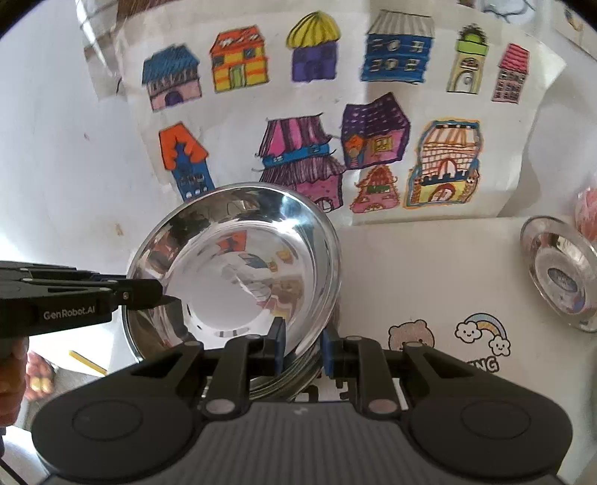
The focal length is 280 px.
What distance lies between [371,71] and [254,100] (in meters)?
0.090

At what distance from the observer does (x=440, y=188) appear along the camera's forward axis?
24.5 centimetres

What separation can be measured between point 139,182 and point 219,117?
0.107 m

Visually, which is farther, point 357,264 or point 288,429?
point 357,264

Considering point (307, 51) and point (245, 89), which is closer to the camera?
point (307, 51)

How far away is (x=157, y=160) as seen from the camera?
0.695 feet

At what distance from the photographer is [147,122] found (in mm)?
182

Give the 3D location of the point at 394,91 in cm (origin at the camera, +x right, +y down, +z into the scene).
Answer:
(7.1, -13.0, 17.7)

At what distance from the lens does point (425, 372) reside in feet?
0.223

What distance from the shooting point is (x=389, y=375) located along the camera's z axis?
0.069 meters

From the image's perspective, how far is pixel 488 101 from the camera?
175 mm

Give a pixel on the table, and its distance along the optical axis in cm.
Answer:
(428, 280), 23.3 cm

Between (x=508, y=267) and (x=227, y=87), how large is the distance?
308mm

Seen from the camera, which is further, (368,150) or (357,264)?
(357,264)

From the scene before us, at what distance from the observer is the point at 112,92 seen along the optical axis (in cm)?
15.3

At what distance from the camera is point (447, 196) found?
0.828ft

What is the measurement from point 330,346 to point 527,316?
0.225 metres

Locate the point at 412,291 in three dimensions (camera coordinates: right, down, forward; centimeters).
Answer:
(9.7, 2.8, 22.9)

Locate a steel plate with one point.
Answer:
[560, 272]
